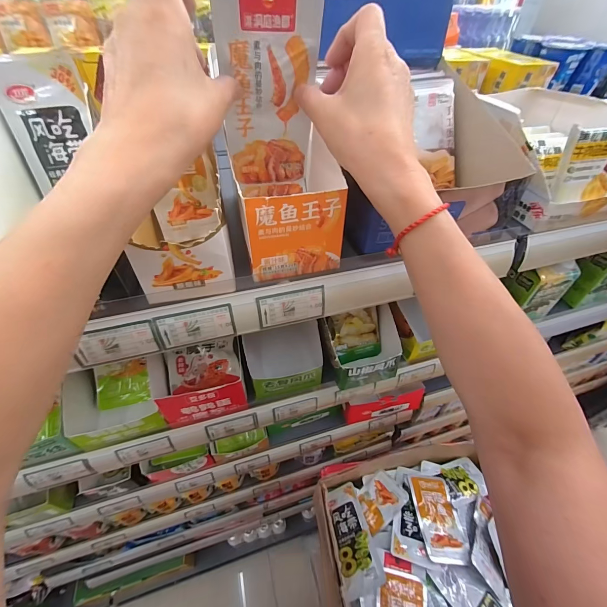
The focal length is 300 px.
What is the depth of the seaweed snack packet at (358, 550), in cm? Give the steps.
Edges: (344, 484), (365, 595)
Real span ~ 18.9 cm
Span in pixels = sqrt((365 - 344)**2 + (595 - 484)**2) = 113 px
Depth = focal length * real span / span in pixels = 300 * 18.9 / 113 = 50.2 cm
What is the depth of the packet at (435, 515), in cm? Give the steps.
Edges: (428, 476), (453, 565)
Real span ~ 15.2 cm
Span in pixels = sqrt((453 - 428)**2 + (565 - 476)**2) = 92 px
Depth = focal length * real span / span in pixels = 300 * 15.2 / 92 = 49.6 cm
